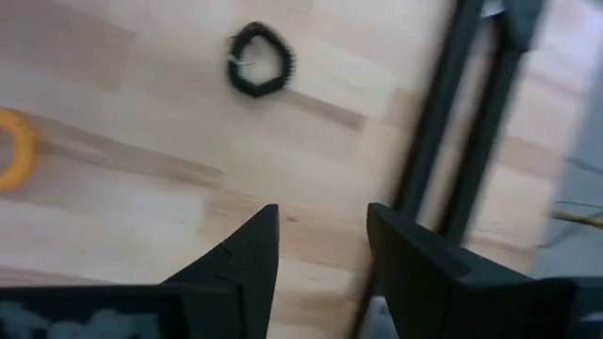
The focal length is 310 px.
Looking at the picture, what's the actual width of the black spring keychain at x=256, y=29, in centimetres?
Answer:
5.0
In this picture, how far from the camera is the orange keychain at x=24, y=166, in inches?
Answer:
7.7
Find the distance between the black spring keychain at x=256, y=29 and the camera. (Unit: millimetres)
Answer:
224
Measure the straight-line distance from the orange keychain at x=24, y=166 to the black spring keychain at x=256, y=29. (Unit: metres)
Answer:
0.180
